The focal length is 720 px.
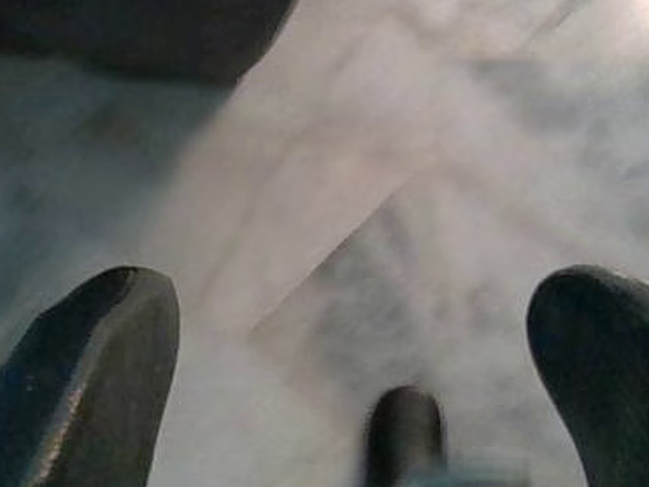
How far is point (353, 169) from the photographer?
65.9cm

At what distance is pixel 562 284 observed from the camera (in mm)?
102

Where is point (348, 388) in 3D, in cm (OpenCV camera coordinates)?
(2.1, 13.1, 64.2)

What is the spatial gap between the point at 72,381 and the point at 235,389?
1.920ft

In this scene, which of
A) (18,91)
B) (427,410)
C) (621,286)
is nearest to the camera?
(621,286)

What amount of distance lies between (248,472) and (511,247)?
31.4cm

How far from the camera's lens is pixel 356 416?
0.640 metres

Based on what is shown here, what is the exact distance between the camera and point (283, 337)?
2.111ft

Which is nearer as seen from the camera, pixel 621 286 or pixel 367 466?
pixel 621 286

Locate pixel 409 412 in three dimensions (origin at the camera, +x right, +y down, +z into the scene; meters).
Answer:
(0.074, 0.148, 0.617)

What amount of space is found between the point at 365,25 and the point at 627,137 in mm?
268

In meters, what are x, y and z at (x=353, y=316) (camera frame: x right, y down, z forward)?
(0.026, 0.066, 0.647)

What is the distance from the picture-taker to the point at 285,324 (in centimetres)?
64.4

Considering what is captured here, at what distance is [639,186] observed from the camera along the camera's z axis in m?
0.667

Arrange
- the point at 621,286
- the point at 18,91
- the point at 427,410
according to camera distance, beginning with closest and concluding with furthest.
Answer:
the point at 621,286
the point at 427,410
the point at 18,91

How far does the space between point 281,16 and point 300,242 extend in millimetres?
248

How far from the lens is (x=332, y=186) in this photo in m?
0.657

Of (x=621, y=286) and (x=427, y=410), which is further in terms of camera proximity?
(x=427, y=410)

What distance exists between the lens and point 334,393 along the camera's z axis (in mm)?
641

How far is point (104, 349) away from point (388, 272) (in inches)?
23.02

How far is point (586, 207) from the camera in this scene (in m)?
0.663

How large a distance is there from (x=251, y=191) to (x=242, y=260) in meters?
0.064

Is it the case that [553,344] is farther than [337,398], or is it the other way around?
[337,398]
